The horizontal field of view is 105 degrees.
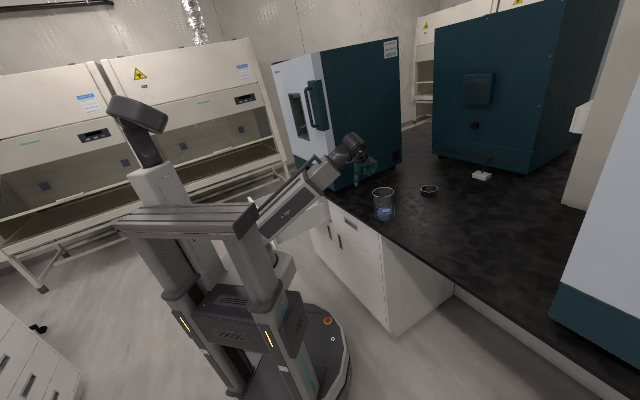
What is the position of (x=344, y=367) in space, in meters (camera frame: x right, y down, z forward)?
(0.117, 0.800, 1.181)

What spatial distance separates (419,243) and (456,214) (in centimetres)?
25.1

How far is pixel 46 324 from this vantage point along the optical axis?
2.152 meters

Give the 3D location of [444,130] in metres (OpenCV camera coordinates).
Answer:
(0.717, -0.400, 1.425)

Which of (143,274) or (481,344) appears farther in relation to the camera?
(143,274)

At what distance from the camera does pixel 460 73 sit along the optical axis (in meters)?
1.228

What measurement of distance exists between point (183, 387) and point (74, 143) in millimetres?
2344

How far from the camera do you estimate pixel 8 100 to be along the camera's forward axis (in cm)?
205.8

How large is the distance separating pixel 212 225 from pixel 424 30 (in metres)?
5.428

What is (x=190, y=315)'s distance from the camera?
0.885 meters

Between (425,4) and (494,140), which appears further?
(425,4)

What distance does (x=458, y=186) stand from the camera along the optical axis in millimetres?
1236

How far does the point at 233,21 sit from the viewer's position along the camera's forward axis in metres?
3.260

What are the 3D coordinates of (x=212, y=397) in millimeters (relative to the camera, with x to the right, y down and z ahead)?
(-606, 1113, 1394)

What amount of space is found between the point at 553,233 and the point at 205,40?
345.5 cm

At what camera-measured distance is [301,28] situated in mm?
3689

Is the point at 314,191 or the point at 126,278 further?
the point at 126,278

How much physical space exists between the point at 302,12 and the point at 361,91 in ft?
10.797

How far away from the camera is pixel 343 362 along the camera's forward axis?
1.189 m

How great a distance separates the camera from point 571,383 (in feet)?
3.793

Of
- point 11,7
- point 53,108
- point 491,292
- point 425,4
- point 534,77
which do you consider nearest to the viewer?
point 491,292

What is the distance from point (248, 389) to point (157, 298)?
148.8 cm

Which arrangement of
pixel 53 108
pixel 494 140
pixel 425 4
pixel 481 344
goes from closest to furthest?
1. pixel 494 140
2. pixel 481 344
3. pixel 53 108
4. pixel 425 4
